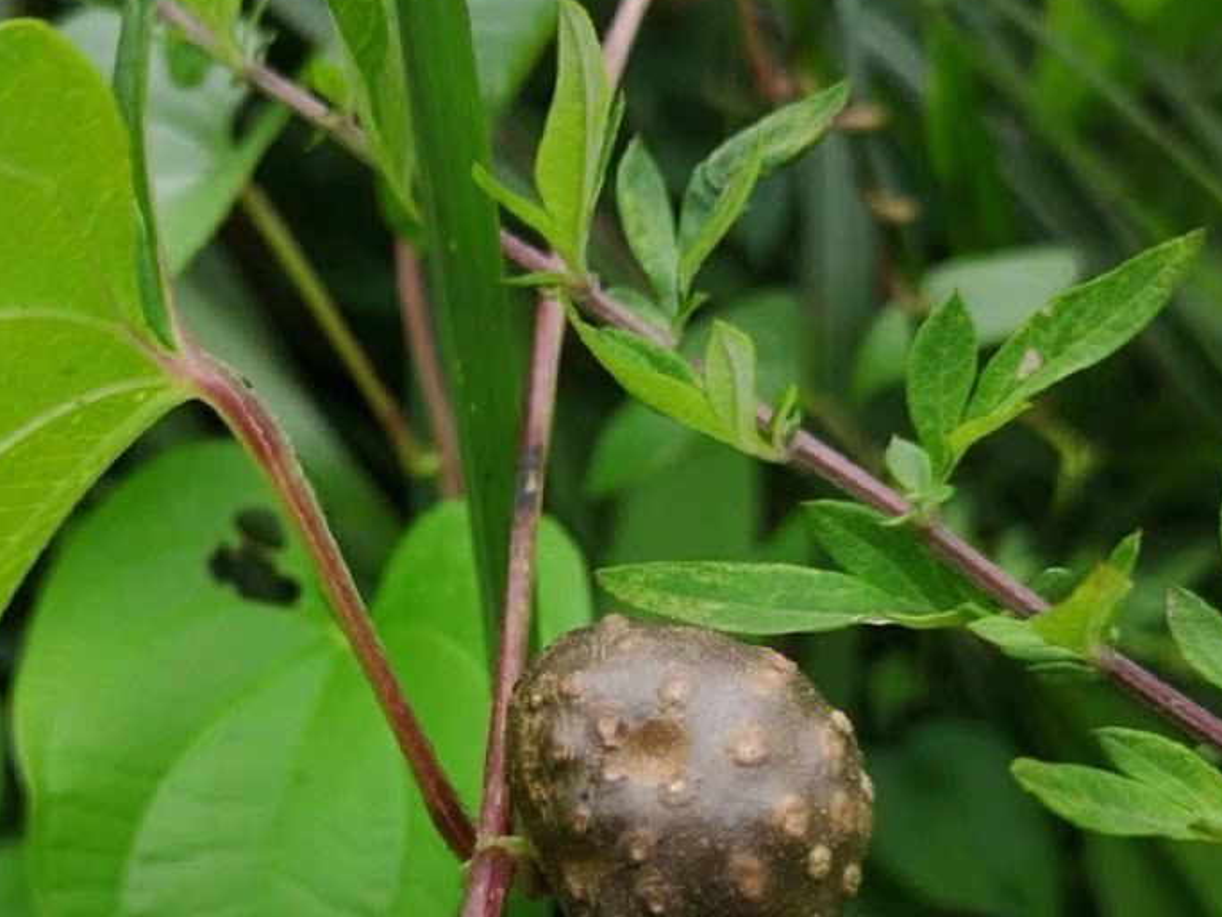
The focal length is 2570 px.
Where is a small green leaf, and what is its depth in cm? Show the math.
Location: (758, 597)
Endpoints: (597, 578), (960, 617)
Size in pixels = √((960 - 597)² + (617 - 578)²) = 365 px
Physical size ≈ 2.9 cm
Depth = focal length · physical size / size in pixels = 2570 · 2.9 / 365 = 20.4 cm
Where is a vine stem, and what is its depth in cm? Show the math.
Location: (331, 578)
Endpoints: (192, 347), (468, 857)
Size in pixels = √((468 - 192)² + (857 - 347)²) = 580 px
Physical size ≈ 4.9 cm
Depth = focal length · physical size / size in pixels = 2570 · 4.9 / 580 = 21.7 cm
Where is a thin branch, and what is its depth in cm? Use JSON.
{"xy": [845, 478], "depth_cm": 21.2}
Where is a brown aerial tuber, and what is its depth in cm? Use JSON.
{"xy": [686, 796], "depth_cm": 19.5}
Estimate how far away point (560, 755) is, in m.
0.20
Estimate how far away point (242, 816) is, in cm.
26.7
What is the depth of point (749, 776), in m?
0.20
